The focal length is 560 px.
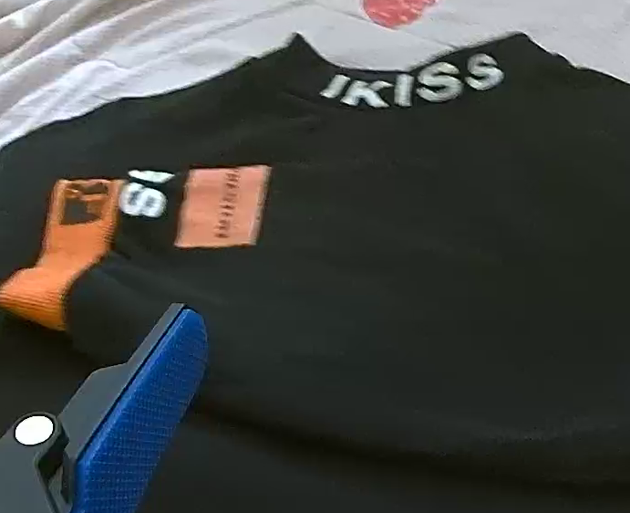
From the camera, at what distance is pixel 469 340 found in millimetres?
185

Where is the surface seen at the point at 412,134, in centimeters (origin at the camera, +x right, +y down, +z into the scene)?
(4.5, -5.7, 25.5)

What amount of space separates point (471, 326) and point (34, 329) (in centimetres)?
19.8

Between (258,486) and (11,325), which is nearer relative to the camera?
(258,486)

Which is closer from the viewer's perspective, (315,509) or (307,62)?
(315,509)

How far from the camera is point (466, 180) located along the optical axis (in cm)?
22.9

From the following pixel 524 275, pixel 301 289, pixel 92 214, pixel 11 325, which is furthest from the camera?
pixel 92 214

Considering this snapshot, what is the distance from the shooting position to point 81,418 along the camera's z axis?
87 millimetres

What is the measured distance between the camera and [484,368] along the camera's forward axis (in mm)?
177

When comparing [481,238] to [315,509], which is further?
[481,238]

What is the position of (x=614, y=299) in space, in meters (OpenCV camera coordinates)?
(0.103, 0.018, 0.176)

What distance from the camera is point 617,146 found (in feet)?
0.687

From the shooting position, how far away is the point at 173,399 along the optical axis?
0.111 metres

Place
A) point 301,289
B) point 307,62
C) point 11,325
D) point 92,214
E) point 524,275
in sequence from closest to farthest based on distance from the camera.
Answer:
1. point 524,275
2. point 301,289
3. point 11,325
4. point 92,214
5. point 307,62

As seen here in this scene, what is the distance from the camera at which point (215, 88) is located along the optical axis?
0.315m

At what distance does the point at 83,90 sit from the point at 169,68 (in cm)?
7.4

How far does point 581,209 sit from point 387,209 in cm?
8.0

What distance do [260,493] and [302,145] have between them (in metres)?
0.167

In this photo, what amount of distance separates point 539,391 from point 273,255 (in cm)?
12.1

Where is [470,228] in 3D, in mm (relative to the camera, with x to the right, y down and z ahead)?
(61, -10, 214)

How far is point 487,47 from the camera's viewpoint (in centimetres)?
26.5

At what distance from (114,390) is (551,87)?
0.766 ft

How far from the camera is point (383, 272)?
0.705ft
